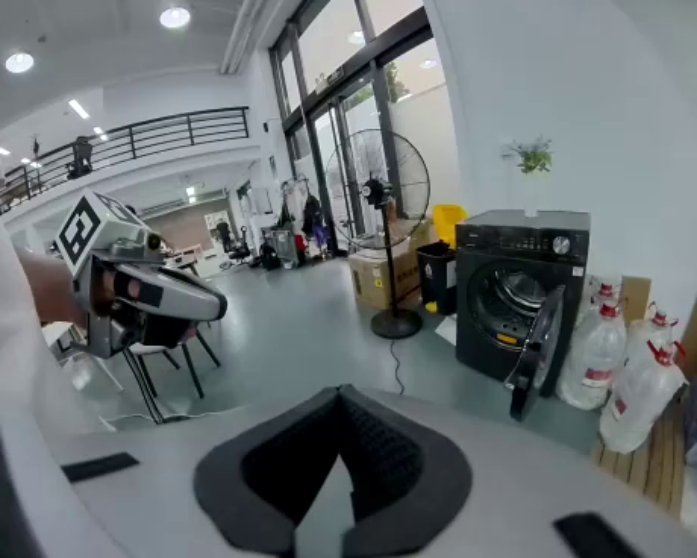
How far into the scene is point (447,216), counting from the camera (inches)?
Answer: roughly 73.0 in
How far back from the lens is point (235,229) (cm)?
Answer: roughly 565.0 cm
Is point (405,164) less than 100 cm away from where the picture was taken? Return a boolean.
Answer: false
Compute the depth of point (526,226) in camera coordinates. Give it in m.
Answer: roughly 0.799 m
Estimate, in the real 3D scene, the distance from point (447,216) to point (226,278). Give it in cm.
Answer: roughly 419.6 cm
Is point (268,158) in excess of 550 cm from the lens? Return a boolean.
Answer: false
